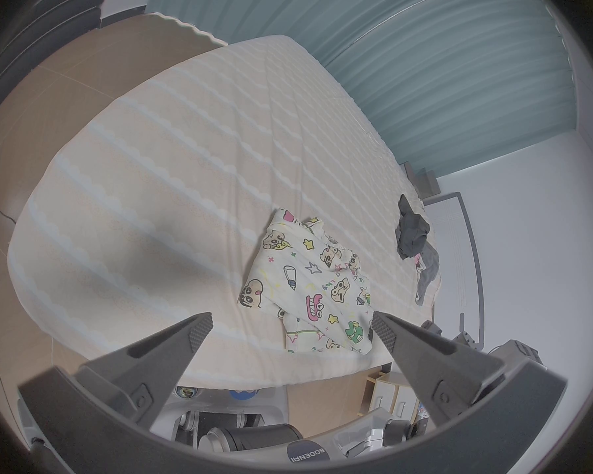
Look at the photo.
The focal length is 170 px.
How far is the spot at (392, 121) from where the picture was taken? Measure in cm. 122.1 centimetres
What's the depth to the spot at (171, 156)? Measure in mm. 213 millimetres
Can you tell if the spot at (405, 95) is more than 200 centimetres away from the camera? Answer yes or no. no
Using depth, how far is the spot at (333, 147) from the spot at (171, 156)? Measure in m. 0.499 metres
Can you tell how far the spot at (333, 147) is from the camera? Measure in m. 0.546 metres
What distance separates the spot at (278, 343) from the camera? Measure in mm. 270 millimetres
